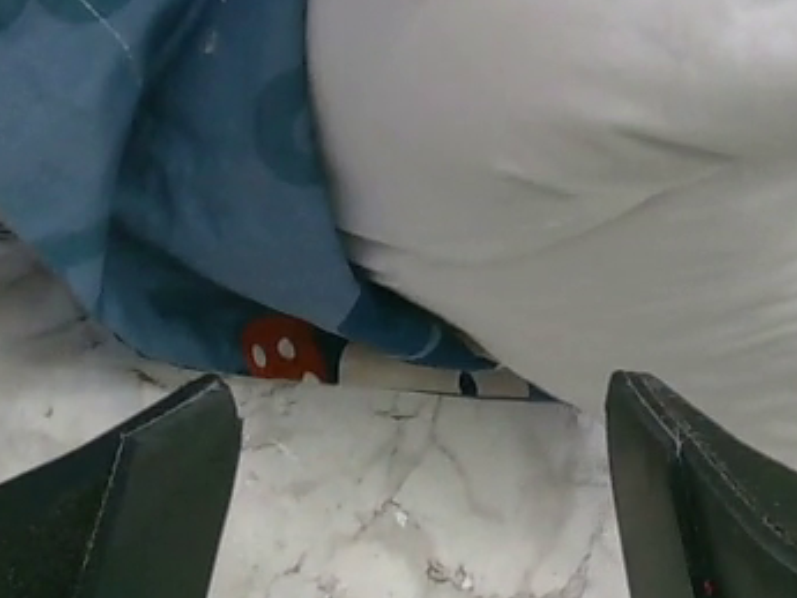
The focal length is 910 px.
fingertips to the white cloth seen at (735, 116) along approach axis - 1.4 in
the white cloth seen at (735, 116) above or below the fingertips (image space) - above
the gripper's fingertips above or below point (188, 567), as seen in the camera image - above
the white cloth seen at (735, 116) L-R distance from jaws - 2.1 in right
